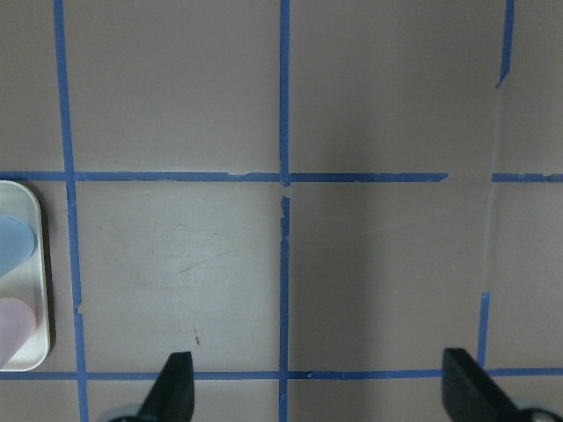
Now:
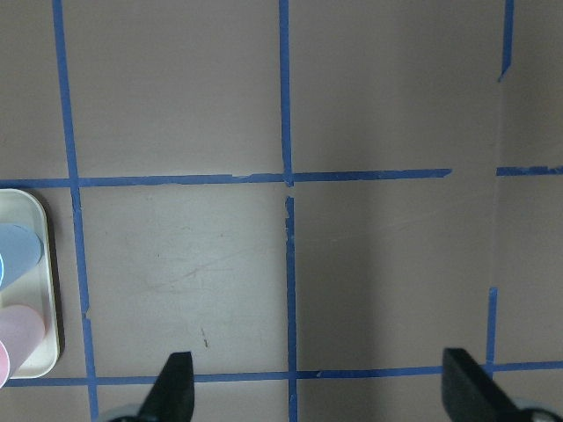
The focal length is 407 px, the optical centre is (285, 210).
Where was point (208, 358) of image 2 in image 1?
[200, 355]
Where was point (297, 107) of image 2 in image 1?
[296, 107]
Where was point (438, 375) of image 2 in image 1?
[431, 378]
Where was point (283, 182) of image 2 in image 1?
[280, 182]
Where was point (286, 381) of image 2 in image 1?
[276, 381]
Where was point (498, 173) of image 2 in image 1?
[493, 179]
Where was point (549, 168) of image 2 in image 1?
[544, 175]
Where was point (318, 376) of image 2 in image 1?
[309, 377]
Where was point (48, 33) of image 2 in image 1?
[48, 26]
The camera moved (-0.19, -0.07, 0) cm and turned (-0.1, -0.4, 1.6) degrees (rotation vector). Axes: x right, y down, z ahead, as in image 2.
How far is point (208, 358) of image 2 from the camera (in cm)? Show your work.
Match in image 1: (200, 355)
Lens distortion: small
Corrected for the turn = (200, 355) rotated by (0.1, 0.4, -1.6) degrees = (207, 356)
Shift in y = 356 - 358 = -2 px, too small to triangulate
Depth by eye: about 48.7 cm
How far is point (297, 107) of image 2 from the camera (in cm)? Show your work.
Match in image 1: (296, 107)
Lens distortion: small
Corrected for the turn = (296, 107) rotated by (0.1, 0.4, -1.6) degrees = (296, 106)
Shift in x = 296 - 297 = -1 px, too small to triangulate
Depth by eye: about 44.8 cm
